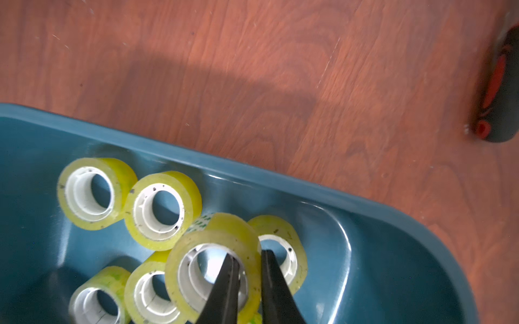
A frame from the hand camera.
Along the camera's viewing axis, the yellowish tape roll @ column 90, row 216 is 5.0 inches out.
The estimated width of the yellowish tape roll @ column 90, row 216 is 1.9 inches.
